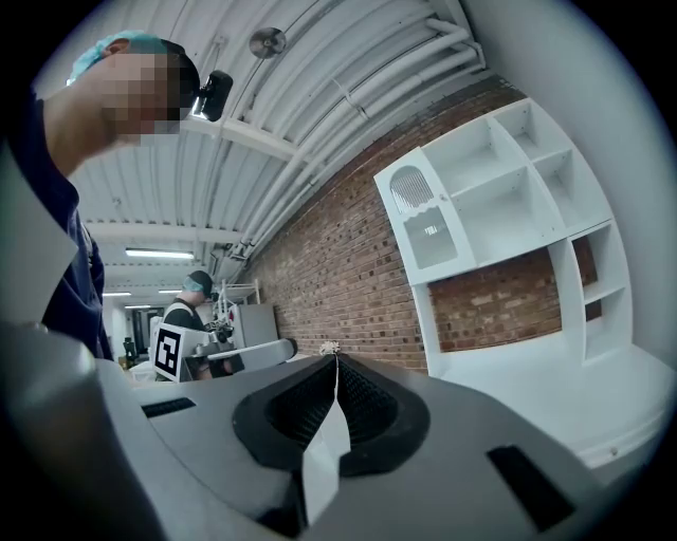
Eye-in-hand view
The range from the camera to the cabinet door at (423, 227) is 0.67 m.
The estimated depth of the point at (482, 342) from the camera is 0.69 m.
Seen from the camera, the point at (319, 167) lies at a depth of 1.40 m.
